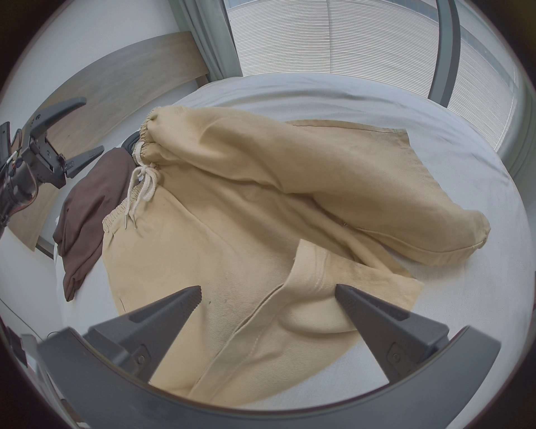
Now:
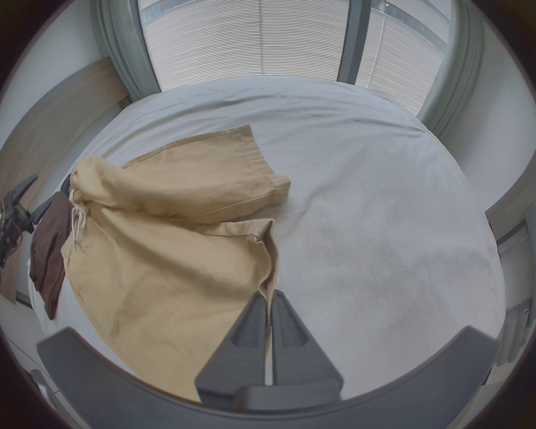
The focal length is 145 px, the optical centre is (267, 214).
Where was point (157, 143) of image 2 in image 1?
[272, 116]
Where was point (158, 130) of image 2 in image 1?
[266, 104]
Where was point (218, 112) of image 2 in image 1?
[345, 103]
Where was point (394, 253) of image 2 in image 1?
out of view
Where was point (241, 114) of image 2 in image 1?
[378, 114]
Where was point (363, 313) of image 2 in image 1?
out of view
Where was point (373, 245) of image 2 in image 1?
out of view
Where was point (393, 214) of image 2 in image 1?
out of view
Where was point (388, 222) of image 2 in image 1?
out of view
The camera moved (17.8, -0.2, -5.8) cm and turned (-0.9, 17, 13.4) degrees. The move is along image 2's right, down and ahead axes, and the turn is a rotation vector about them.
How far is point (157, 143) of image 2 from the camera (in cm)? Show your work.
Match in image 1: (272, 116)
Lens distortion: too large to triangulate
Estimated depth ≈ 29.4 cm
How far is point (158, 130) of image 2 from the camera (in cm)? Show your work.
Match in image 1: (266, 104)
Lens distortion: too large to triangulate
Estimated depth ≈ 33.0 cm
